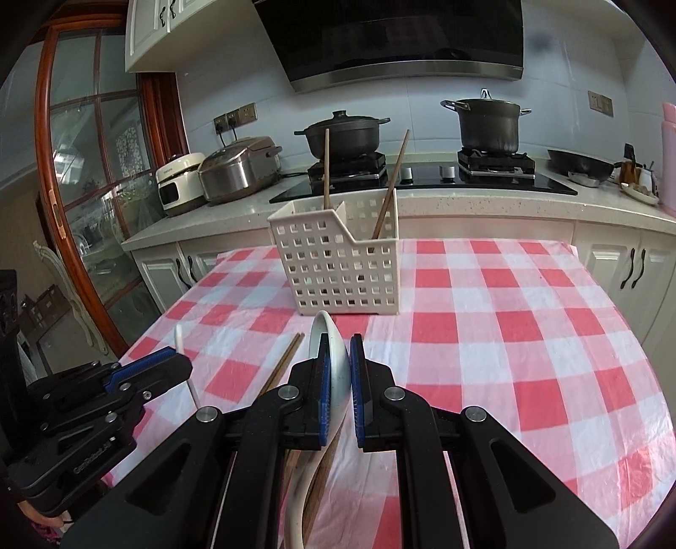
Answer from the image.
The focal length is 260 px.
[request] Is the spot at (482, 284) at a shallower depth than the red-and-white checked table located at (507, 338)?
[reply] no
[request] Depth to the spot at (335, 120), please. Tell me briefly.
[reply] The spot at (335, 120) sits about 66.1 cm away.
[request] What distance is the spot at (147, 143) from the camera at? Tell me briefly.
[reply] Looks like 100.4 cm.
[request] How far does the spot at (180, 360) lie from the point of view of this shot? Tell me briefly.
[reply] It's 13.6 cm away.
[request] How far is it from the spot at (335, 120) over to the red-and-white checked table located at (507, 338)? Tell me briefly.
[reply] ~70.1 cm
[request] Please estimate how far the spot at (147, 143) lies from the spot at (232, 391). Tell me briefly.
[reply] About 148.7 cm apart.
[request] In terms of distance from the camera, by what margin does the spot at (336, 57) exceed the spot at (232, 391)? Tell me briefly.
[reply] It's 42.2 cm farther away.
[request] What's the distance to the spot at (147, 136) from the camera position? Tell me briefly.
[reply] The depth is 97.8 cm.
